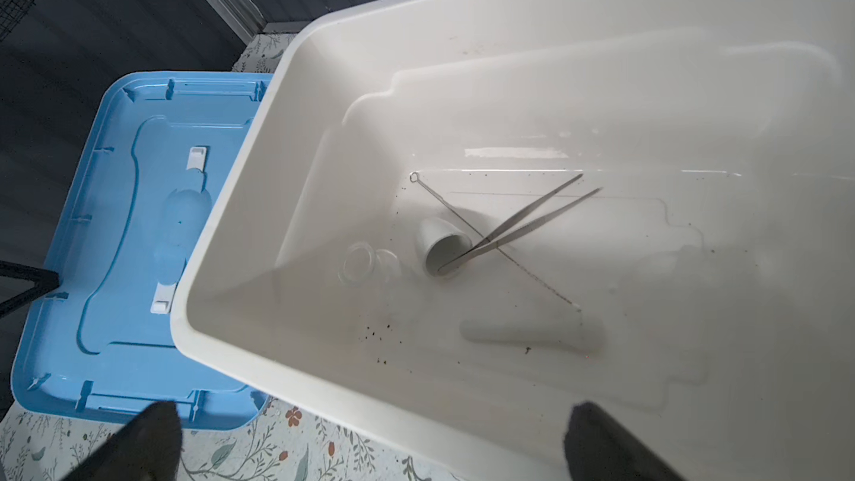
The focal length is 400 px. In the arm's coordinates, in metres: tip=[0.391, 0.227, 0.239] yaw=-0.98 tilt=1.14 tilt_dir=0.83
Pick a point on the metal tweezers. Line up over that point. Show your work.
Metal tweezers: pixel (495, 239)
Spot straight below the gripper: (443, 445)
Gap right in the image ≈ 0.010 m
Gap up in the image ≈ 0.153 m
Image right, in the arm's axes = (cos(yaw), sin(yaw)) = (cos(-0.98), sin(-0.98)) = (0.557, -0.830)
Image up, in the arm's axes = (-sin(yaw), cos(yaw)) = (0.830, 0.557)
Move = gap right × image right + gap up × image up = 0.010 × (0.557, -0.830) + 0.153 × (0.830, 0.557) = (0.133, 0.077) m
Goal = tip + move = (0.391, 0.227) + (0.133, 0.077) = (0.524, 0.304) m
Length of the move = √(0.133² + 0.077²) = 0.154 m
Already lined up (within 0.02 m)? 0.154 ≥ 0.02, so no
